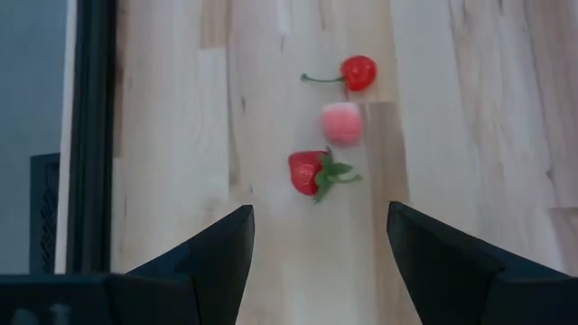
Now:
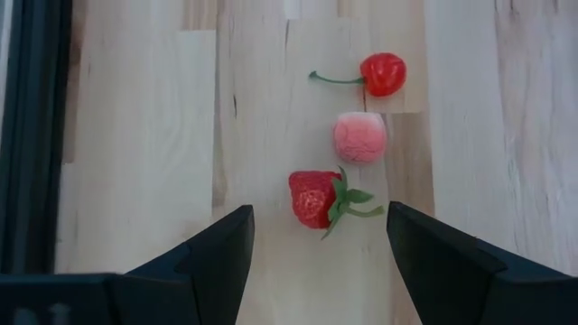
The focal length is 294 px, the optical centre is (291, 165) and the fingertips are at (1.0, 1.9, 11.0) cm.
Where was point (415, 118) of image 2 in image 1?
[388, 106]
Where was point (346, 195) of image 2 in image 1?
[332, 168]
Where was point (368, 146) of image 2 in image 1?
[348, 129]
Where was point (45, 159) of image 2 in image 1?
[101, 154]
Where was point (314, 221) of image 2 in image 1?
[306, 187]
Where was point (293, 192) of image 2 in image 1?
[291, 169]
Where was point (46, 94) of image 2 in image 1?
[101, 106]
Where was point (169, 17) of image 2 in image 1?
[189, 39]
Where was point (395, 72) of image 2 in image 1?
[367, 71]
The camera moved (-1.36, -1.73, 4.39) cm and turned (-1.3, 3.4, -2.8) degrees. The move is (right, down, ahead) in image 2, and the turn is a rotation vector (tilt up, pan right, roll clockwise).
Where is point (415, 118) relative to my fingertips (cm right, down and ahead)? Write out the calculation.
Match in image 1: (388, 106)
Lens distortion: small
With the camera's turn undone = (388, 106) rotated by (1.3, -3.4, 2.8) degrees = (372, 104)
Parallax in x = 372 − 415 = -43 px
Pixels from centre = 372 − 291 = 81 px
Depth = (focal length × move right − pixels from centre × move ahead) ÷ parallax = (294 × (-1.36) − 81 × 4.39) ÷ (-43) = (-399.84 − 355.59) ÷ (-43) = -755.43 ÷ (-43) = 17.6 cm
Right of the camera = (x − centre x) × depth ÷ focal length = (415 − 291) × 17.6 ÷ 294 = 7.4 cm
Down from the camera = (y − centre y) × depth ÷ focal length = (118 − 165) × 17.6 ÷ 294 = -2.8 cm
From the fingertips = (right, down, depth) − fingertips = (7.4, -2.8, 17.6) − (1.0, 1.9, 11.0) = (6.4, -4.7, 6.6) cm
If I closed now, would that point be between the fingertips? no
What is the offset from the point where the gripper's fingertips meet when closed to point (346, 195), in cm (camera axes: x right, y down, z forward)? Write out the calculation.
Match in image 1: (332, 168)
Lens distortion: small
With the camera's turn undone = (332, 168) rotated by (1.3, -3.4, 2.8) degrees = (314, 163)
Parallax in x = 314 − 346 = -32 px
Pixels from centre = 314 − 291 = 23 px
Depth = (focal length × move right − pixels from centre × move ahead) ÷ parallax = (294 × (-1.36) − 23 × 4.39) ÷ (-32) = (-399.84 − 100.97) ÷ (-32) = -500.81 ÷ (-32) = 15.7 cm
Right of the camera = (x − centre x) × depth ÷ focal length = (346 − 291) × 15.7 ÷ 294 = 2.9 cm
Down from the camera = (y − centre y) × depth ÷ focal length = (195 − 165) × 15.7 ÷ 294 = 1.6 cm
From the fingertips = (right, down, depth) − fingertips = (2.9, 1.6, 15.7) − (1.0, 1.9, 11.0) = (1.9, -0.3, 4.7) cm
If I closed now, would that point be between the fingertips? no
